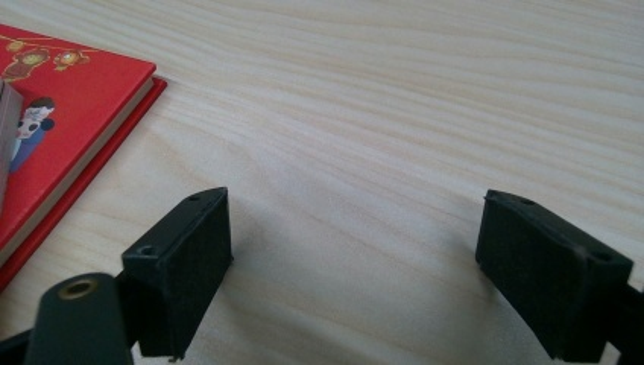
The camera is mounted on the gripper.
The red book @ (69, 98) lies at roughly 120 millimetres from the camera.
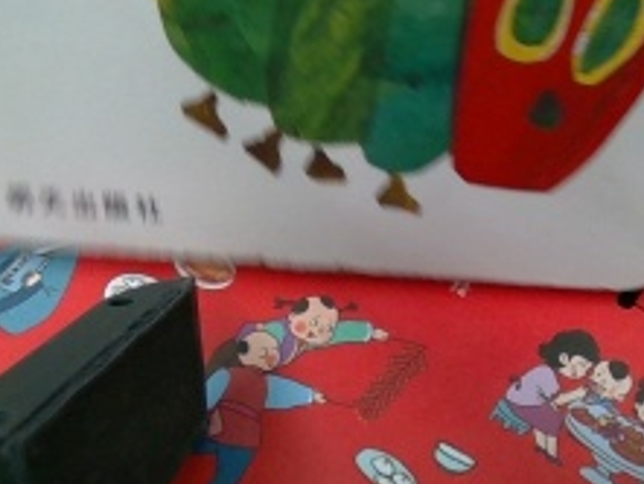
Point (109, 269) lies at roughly 117 millimetres from the camera.
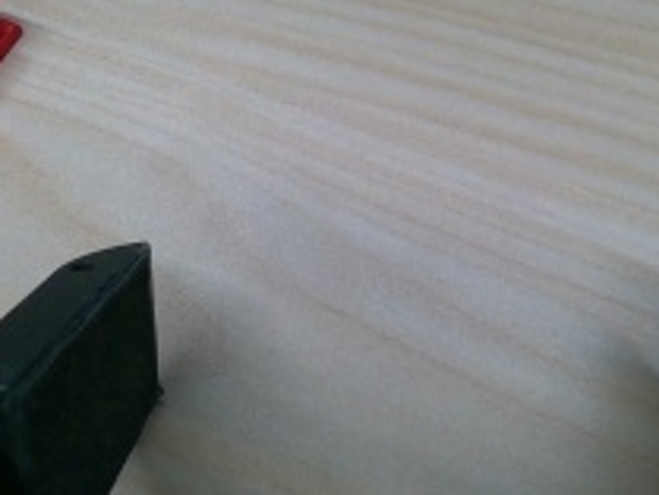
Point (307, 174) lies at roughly 122 millimetres from the camera.
